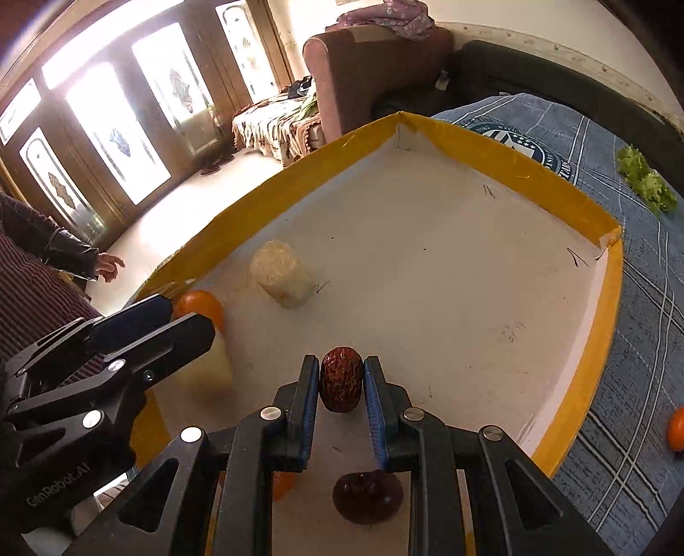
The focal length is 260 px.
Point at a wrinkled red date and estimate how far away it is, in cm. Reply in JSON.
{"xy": [341, 379], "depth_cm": 11.1}
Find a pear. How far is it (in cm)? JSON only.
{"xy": [210, 368], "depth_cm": 13.0}
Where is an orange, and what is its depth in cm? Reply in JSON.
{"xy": [201, 304], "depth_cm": 13.8}
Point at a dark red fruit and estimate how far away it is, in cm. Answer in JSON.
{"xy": [368, 496], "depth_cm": 8.1}
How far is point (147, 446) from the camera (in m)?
0.10
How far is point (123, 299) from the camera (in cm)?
150.4
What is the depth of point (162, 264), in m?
0.15
